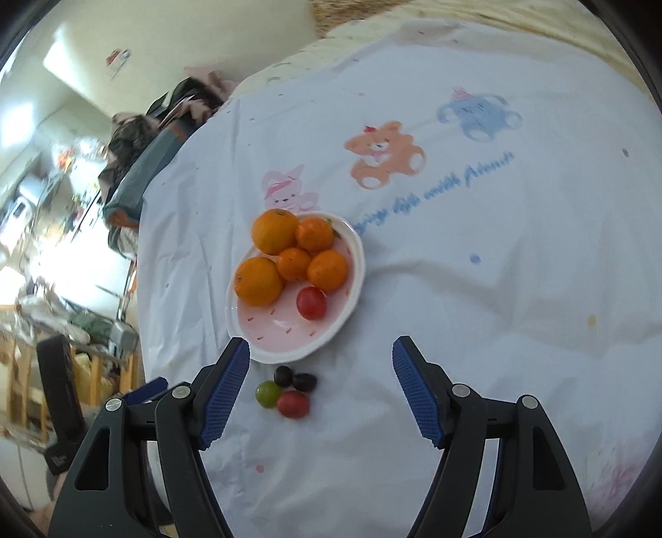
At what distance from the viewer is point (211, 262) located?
40.6 centimetres

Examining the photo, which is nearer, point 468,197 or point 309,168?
point 468,197

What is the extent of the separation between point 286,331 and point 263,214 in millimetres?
146

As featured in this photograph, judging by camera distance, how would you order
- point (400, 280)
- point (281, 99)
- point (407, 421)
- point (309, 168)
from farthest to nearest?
point (281, 99), point (309, 168), point (400, 280), point (407, 421)

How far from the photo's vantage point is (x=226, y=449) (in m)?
0.240

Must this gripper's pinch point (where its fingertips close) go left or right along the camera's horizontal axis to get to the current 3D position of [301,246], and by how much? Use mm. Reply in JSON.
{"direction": "left", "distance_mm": 24}

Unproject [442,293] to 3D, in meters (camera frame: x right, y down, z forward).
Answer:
(0.110, 0.016, 0.212)

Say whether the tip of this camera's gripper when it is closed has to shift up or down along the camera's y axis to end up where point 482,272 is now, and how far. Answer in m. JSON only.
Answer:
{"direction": "up", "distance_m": 0.039}

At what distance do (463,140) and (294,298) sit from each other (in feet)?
0.979

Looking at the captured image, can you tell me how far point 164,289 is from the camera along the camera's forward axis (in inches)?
17.36

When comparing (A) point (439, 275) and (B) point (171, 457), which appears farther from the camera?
(A) point (439, 275)

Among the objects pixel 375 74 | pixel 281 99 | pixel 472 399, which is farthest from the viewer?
pixel 281 99

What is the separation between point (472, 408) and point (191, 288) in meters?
0.427

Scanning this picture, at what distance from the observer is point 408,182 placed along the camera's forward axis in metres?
0.280

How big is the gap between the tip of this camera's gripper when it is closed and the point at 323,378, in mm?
129

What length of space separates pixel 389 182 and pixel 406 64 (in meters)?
0.367

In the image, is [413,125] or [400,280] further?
[413,125]

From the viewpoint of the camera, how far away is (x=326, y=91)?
0.482 m

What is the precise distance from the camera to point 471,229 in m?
0.217

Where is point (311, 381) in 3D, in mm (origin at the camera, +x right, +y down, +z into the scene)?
(-9, 104, 236)

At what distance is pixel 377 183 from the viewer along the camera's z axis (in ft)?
0.989

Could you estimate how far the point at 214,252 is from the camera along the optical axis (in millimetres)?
413

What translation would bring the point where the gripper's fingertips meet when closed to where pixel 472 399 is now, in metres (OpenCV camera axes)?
(0.049, 0.004, -0.063)

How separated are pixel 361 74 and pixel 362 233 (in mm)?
448

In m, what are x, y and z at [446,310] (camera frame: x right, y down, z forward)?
(0.110, 0.031, 0.204)

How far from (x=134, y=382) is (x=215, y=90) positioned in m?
1.648

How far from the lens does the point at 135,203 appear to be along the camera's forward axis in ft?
1.524
